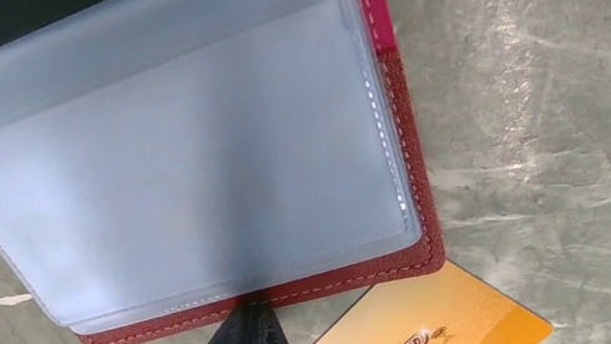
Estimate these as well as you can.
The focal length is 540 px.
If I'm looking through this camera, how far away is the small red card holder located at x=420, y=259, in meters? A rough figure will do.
About 0.13 meters from the camera.
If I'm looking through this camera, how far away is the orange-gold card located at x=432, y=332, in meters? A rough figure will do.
About 0.16 meters from the camera.
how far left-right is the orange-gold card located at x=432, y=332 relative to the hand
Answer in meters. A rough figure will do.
0.05 meters right.
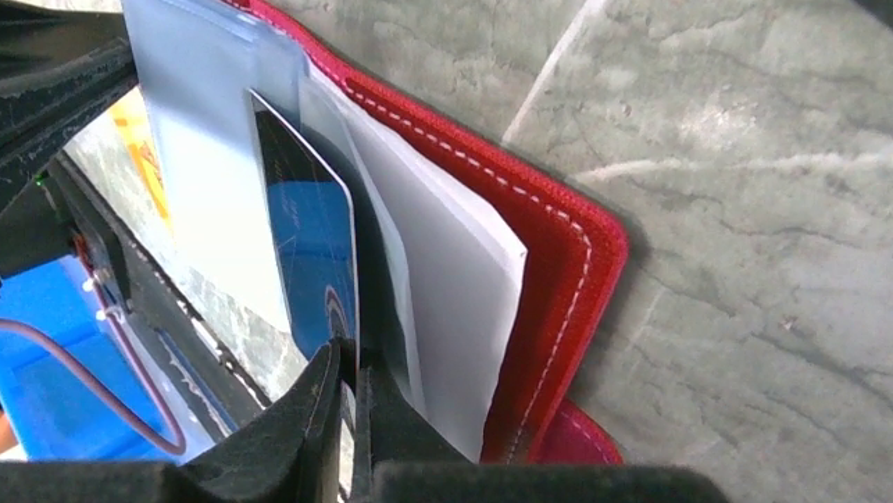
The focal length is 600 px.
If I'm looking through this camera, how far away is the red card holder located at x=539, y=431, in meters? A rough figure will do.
About 0.11 meters from the camera.
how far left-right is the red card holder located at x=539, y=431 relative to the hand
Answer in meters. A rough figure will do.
0.04 meters right.
